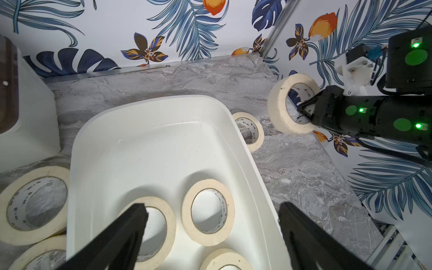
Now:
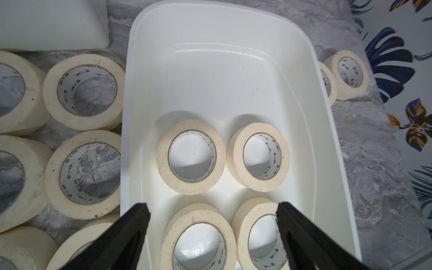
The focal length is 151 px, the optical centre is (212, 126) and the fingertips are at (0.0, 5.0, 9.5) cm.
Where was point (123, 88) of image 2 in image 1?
[69, 190]
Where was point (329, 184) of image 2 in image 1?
[267, 219]
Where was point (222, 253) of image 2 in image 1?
out of view
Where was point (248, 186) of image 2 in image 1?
[202, 244]
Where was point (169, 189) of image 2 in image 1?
out of view
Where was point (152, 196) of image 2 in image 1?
out of view
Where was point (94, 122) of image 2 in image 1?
[45, 232]
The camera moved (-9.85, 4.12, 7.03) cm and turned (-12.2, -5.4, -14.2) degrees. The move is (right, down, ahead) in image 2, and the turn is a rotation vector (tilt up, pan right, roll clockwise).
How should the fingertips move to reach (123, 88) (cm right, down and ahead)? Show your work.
Match in image 1: (69, 190)
Lens distortion: small, but non-square pixels can throw off triangulation
Estimated depth ≈ 24.2 cm
Right of the camera ≈ -14.3 cm
Down from the camera ≈ -5.7 cm
From the fingertips = (right, down, depth) − fingertips = (-14.3, -5.7, 24.2) − (0.0, 5.0, 9.5) = (-14.3, -10.7, 14.7) cm
Between the fingers? no
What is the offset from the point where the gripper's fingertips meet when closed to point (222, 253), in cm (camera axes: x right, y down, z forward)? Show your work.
Match in image 1: out of view, so can't triangulate
Estimated depth ≈ 24.1 cm
Right of the camera ≈ 1.6 cm
Down from the camera ≈ 19.0 cm
From the fingertips = (right, down, depth) − fingertips = (1.6, 19.0, 24.1) − (0.0, 5.0, 9.5) = (1.6, 14.0, 14.6) cm
Between the fingers? no
